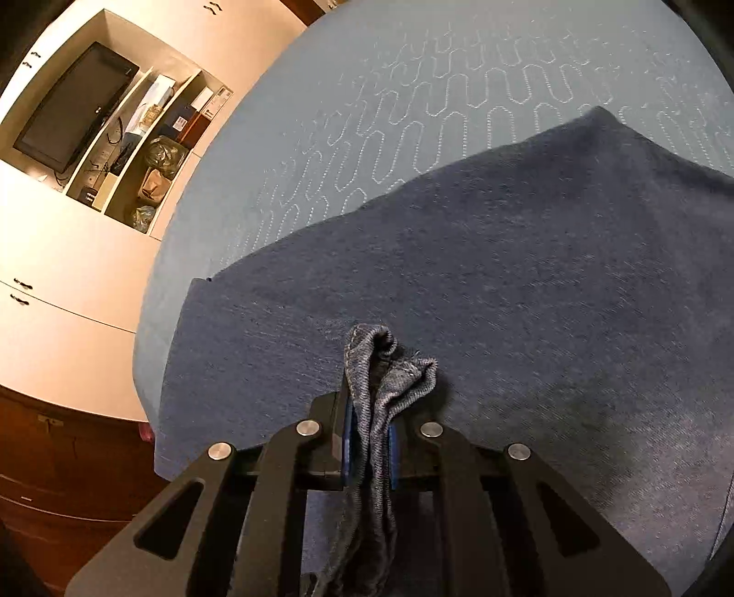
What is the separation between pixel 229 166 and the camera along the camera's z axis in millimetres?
430

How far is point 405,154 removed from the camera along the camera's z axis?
0.202 m

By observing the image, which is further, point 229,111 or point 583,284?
point 229,111

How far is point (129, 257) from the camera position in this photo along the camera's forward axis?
3.330ft

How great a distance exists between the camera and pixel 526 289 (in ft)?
0.381

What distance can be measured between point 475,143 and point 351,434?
0.198 metres

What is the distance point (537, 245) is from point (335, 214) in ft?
0.517

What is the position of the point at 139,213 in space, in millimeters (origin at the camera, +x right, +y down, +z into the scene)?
(-1199, -473, 1052)

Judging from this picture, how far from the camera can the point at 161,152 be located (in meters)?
1.042

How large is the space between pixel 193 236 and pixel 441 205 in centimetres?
43.8

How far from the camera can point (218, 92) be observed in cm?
117.8

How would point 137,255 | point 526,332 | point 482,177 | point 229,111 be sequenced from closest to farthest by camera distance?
point 526,332 < point 482,177 < point 137,255 < point 229,111

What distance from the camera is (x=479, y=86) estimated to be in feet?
0.606

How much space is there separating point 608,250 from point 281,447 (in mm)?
151

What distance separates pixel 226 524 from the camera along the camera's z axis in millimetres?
45

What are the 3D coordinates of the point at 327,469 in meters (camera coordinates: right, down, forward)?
(-0.011, 0.044, 0.066)

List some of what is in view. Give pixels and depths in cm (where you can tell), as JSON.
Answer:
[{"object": "hem", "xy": [403, 377], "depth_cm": 10.0}, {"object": "television", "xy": [74, 101]}, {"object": "light blue quilted bed", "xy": [413, 115], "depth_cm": 21.3}]

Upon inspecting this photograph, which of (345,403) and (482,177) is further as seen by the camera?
(482,177)
